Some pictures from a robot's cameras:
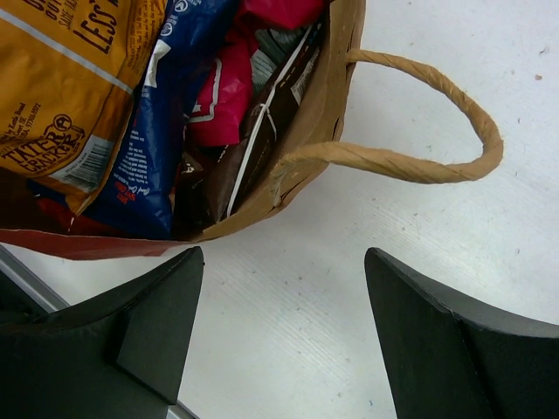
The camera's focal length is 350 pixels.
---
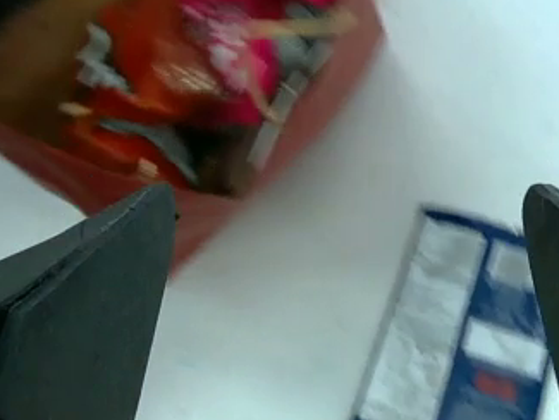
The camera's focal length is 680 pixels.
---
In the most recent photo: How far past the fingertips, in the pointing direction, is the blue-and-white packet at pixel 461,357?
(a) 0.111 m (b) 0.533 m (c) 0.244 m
a
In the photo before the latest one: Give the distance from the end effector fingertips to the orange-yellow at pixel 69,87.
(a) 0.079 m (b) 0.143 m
b
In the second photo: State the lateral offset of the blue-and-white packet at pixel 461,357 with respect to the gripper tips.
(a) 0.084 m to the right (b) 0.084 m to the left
a
